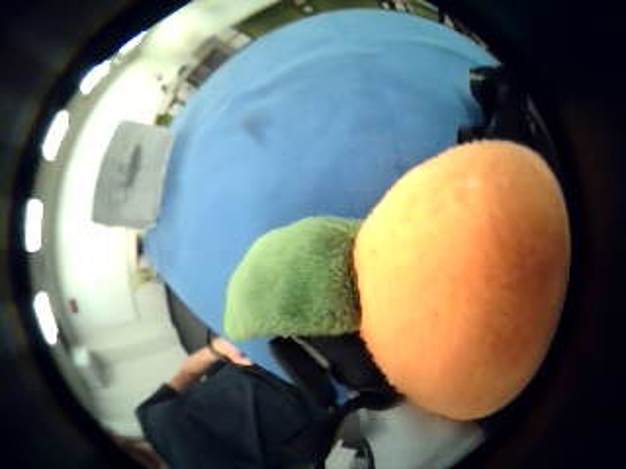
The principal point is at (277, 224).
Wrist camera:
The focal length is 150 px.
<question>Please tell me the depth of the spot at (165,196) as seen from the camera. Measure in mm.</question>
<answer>240 millimetres</answer>
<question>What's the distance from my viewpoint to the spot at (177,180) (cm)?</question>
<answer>19.7 centimetres</answer>
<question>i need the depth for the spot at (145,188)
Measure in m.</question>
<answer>0.242 metres</answer>
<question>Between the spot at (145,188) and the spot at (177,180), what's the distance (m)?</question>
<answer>0.127 metres</answer>
